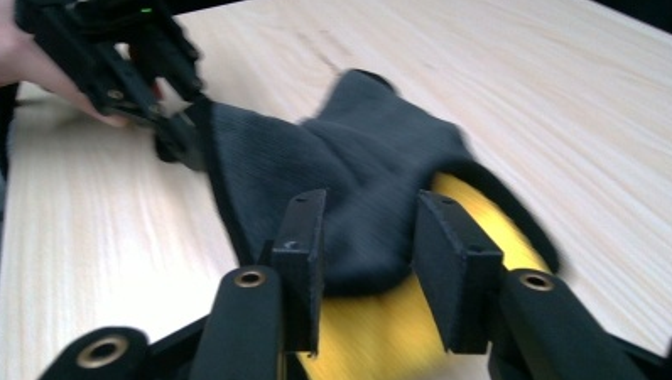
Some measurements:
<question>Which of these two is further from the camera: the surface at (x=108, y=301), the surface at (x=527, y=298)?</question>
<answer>the surface at (x=108, y=301)</answer>
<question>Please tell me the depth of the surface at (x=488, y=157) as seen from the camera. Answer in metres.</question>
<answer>0.264 metres</answer>
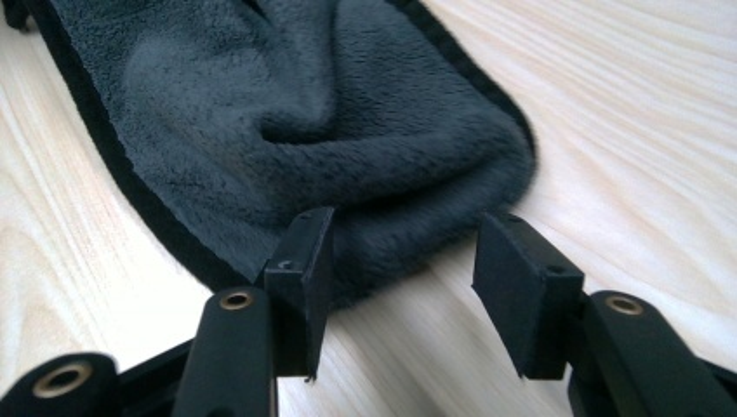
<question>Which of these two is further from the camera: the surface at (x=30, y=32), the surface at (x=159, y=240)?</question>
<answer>the surface at (x=30, y=32)</answer>
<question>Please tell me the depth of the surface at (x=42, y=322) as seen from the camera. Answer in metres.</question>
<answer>0.129 metres</answer>
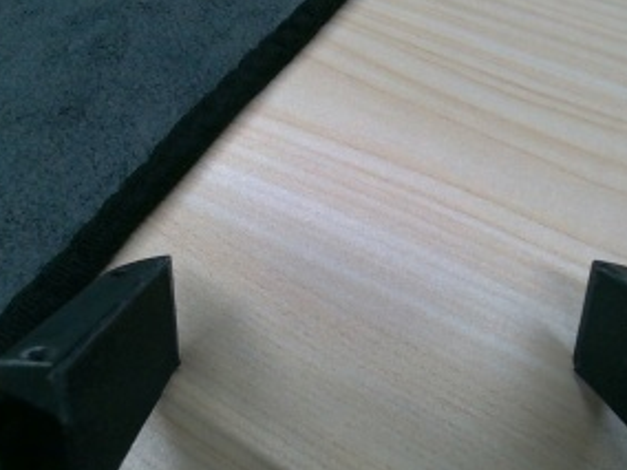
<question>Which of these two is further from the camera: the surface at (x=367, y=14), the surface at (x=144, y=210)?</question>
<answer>the surface at (x=367, y=14)</answer>
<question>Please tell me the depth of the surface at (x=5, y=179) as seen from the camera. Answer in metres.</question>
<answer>0.106 metres</answer>
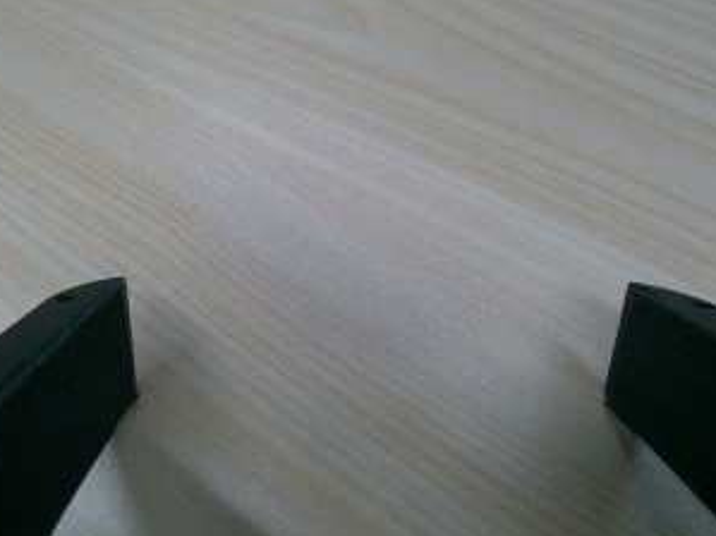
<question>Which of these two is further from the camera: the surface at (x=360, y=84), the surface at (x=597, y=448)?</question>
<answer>the surface at (x=360, y=84)</answer>
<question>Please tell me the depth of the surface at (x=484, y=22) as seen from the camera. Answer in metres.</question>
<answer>0.150 metres</answer>
